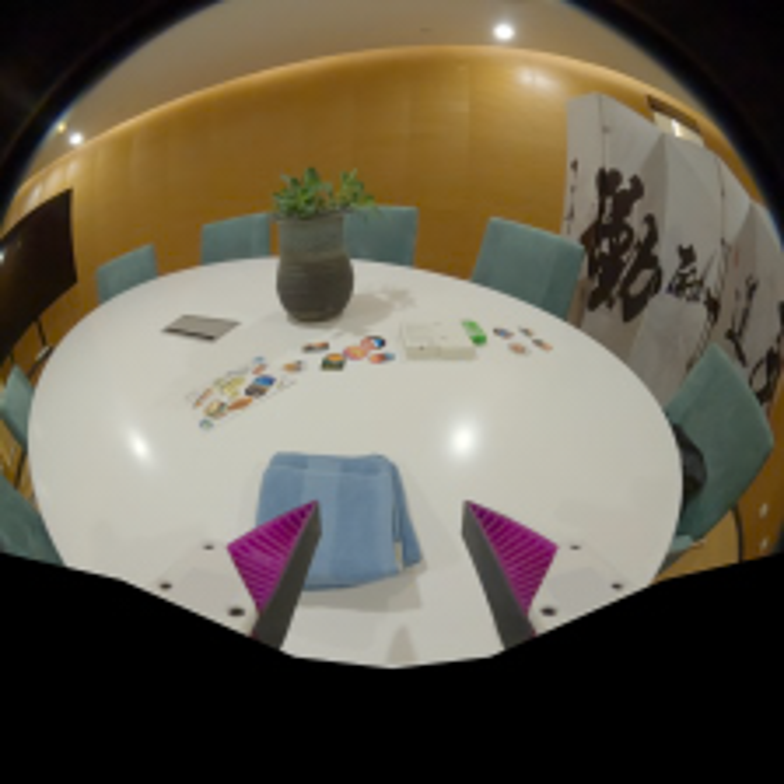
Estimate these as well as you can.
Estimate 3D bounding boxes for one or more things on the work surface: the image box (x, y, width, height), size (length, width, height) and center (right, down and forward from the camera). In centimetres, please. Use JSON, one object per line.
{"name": "folded blue cloth", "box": [256, 452, 164, 136], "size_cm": [18.4, 17.2, 4.5], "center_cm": [-6.8, 14.9, 33.4]}

